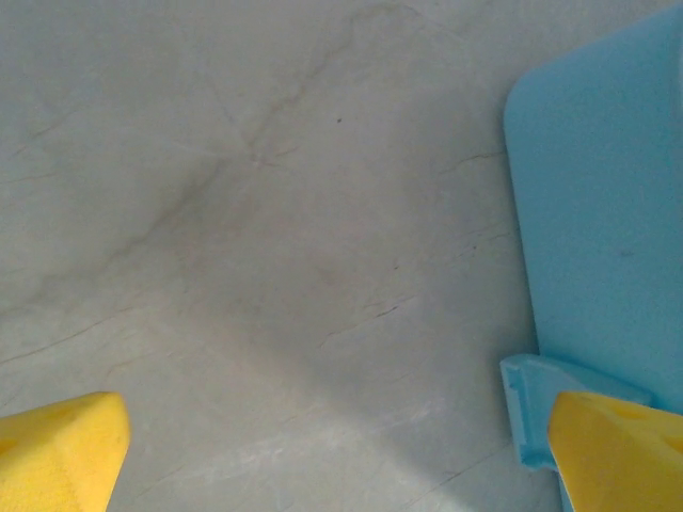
**Question:** Could you figure out which of the surface at (580,474) and the surface at (200,422) is farther away?
**Answer:** The surface at (200,422)

**Question:** Is the surface at (672,306) in front of the surface at (215,464), as seen from the camera? Yes or no?
**Answer:** Yes

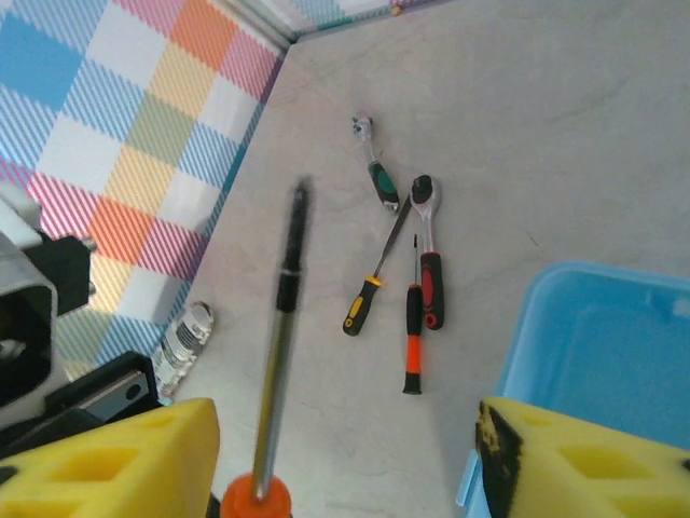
**Question:** Could you figure out which of the surface at (534,396) and the surface at (555,32) is farther away?
**Answer:** The surface at (555,32)

**Question:** Is the surface at (633,56) in front of the surface at (491,78), as seen from the camera? Yes or no?
**Answer:** Yes

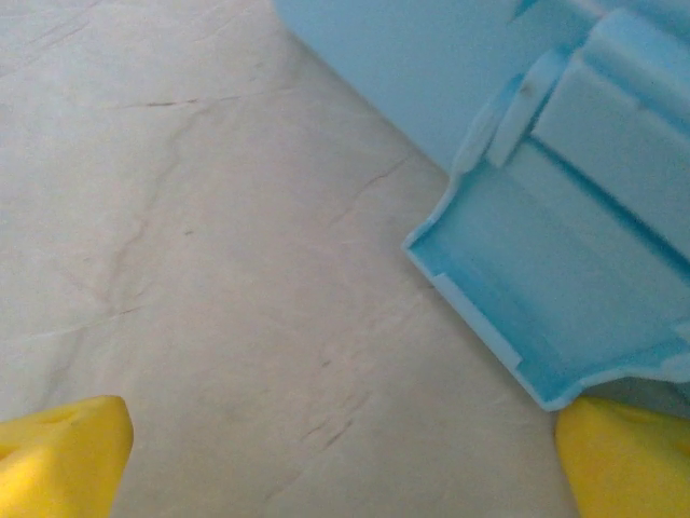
**Question:** Could you figure out which of the surface at (305,109) and the surface at (478,303) is farther away?
**Answer:** The surface at (305,109)

**Question:** Is the surface at (121,453) in front of the surface at (145,103), as seen from the camera? Yes or no?
**Answer:** Yes

